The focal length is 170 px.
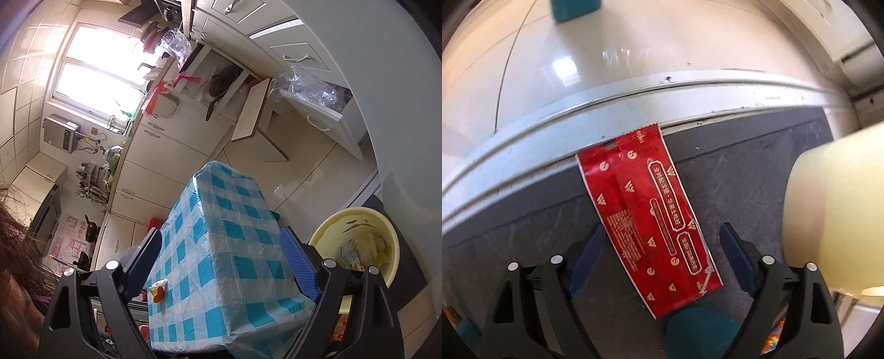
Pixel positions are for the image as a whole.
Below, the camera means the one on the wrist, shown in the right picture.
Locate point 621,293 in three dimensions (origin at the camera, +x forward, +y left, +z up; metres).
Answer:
(0.109, 0.032, -0.089)

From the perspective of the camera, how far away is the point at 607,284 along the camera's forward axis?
0.108 meters

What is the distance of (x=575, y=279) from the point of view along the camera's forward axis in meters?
0.062

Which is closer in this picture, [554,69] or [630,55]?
[554,69]

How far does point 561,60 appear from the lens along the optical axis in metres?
0.104

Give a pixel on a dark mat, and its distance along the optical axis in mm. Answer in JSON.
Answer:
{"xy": [745, 176], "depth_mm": 145}

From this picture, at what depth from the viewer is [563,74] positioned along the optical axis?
10.6cm

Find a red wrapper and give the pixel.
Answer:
(648, 221)

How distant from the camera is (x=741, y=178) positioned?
143 millimetres

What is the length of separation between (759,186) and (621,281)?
0.150m

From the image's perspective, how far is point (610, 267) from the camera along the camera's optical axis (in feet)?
0.364

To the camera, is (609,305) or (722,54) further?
(722,54)

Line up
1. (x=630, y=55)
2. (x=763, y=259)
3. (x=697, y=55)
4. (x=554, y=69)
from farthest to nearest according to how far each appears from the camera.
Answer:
(x=697, y=55)
(x=630, y=55)
(x=554, y=69)
(x=763, y=259)

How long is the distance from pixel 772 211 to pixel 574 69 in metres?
0.234

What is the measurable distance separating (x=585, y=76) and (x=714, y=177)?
13.7cm

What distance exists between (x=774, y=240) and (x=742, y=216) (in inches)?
2.31

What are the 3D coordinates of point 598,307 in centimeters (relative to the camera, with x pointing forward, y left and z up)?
(10.5, 5.2, -10.6)

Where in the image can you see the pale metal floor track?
(580, 110)

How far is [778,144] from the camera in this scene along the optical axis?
0.531 feet

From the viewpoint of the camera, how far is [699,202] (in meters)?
0.133
